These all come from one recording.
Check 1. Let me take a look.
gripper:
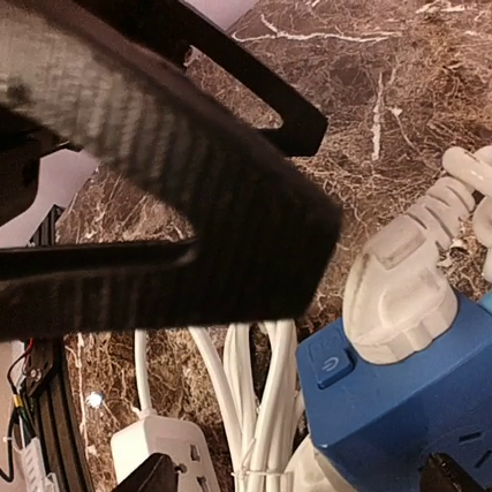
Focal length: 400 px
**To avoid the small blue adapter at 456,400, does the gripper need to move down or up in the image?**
down

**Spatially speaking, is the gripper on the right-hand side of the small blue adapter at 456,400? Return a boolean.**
false

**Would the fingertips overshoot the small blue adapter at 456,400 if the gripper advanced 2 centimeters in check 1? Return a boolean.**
true

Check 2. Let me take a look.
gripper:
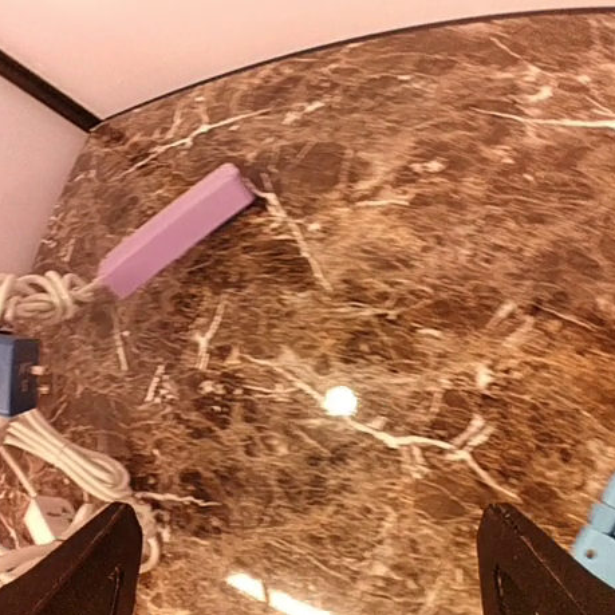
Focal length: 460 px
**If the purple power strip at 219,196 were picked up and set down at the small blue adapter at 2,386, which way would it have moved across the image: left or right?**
left

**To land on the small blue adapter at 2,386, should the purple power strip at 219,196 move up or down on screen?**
down

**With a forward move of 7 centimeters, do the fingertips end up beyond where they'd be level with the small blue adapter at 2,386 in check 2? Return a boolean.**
false

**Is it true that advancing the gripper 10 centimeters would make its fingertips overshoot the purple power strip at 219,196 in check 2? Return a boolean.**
false

